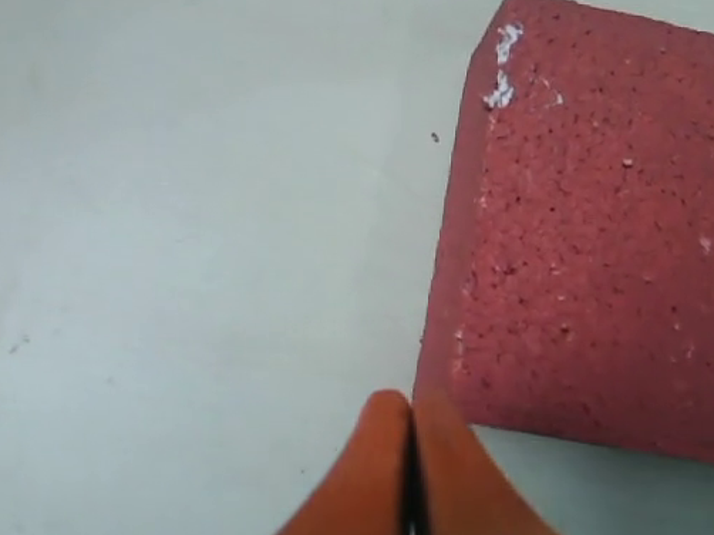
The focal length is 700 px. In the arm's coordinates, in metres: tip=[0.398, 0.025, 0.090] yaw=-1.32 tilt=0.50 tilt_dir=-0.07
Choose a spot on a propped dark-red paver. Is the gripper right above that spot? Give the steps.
Propped dark-red paver: at (647, 283)
Where the gripper would land: (352, 398)
Gap right in the image ~ 0.073 m
Gap up in the image ~ 0.034 m
Image right, in the arm's axes = (cos(yaw), sin(yaw)) = (cos(-1.32), sin(-1.32)) = (0.248, -0.969)
Image up, in the arm's axes = (-sin(yaw), cos(yaw)) = (0.969, 0.248)
Move = gap right * image right + gap up * image up = 0.073 * (0.248, -0.969) + 0.034 * (0.969, 0.248) = (0.051, -0.062) m
Target = tip + move = (0.398, 0.025) + (0.051, -0.062) = (0.449, -0.037) m
Distance to move = sqrt(0.051**2 + (-0.062)**2) = 0.080 m
Lined up (within 0.02 m)? 0.080 >= 0.02, so no
